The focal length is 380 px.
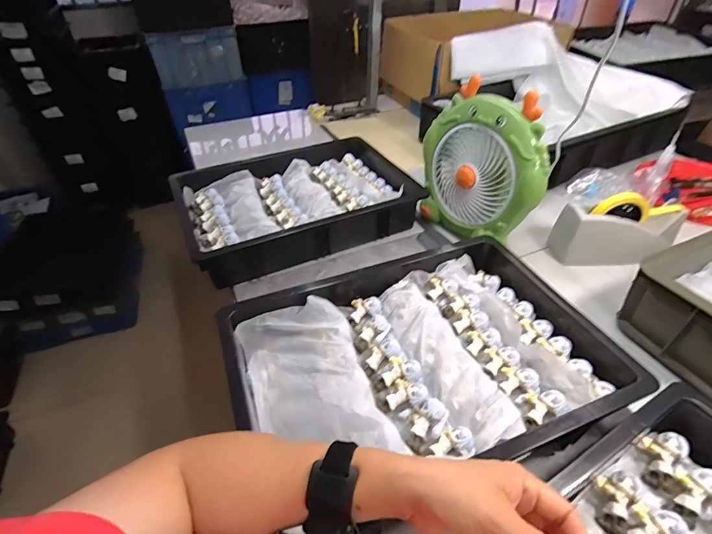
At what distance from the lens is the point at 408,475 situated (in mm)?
265

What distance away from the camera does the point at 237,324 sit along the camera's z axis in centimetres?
50.6

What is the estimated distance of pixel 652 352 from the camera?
1.815 feet

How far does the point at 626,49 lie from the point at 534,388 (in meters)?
1.550

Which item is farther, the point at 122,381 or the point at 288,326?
the point at 122,381

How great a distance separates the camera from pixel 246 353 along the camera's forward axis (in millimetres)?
535

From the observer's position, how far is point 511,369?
487mm

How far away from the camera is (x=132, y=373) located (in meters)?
1.660

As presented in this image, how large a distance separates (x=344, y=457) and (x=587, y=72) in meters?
1.265

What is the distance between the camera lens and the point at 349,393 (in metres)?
0.445

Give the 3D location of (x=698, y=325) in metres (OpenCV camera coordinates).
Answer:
(0.452, 0.077, 0.504)

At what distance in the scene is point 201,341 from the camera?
1668 mm

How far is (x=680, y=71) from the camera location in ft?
4.261

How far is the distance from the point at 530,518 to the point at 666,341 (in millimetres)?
401

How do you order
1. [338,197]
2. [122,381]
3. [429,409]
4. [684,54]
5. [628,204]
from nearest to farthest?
[429,409]
[628,204]
[338,197]
[684,54]
[122,381]

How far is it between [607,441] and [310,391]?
12.35 inches

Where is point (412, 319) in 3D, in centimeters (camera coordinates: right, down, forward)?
(8.0, 7.4, 54.1)

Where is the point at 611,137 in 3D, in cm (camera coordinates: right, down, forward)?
(59.3, -30.0, 88.5)

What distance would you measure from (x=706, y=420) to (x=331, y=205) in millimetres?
641

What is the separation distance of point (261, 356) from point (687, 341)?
0.578m

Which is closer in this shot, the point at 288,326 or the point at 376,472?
the point at 376,472

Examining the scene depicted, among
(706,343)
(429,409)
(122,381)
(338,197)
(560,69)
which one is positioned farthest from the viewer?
(122,381)

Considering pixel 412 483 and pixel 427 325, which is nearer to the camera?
pixel 412 483
